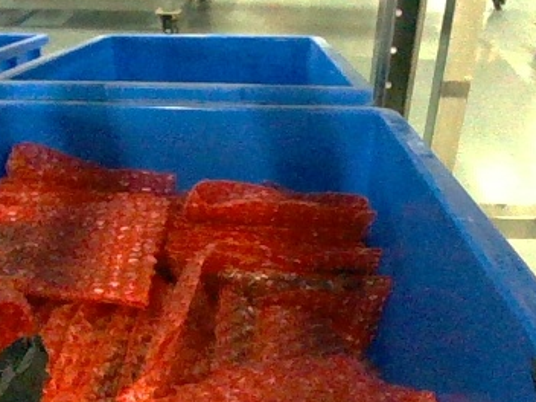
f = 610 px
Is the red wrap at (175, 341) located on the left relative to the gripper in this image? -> Yes
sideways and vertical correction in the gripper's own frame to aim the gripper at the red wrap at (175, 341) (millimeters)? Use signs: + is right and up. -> (-40, -149)
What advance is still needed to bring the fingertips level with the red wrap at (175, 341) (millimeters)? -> 169
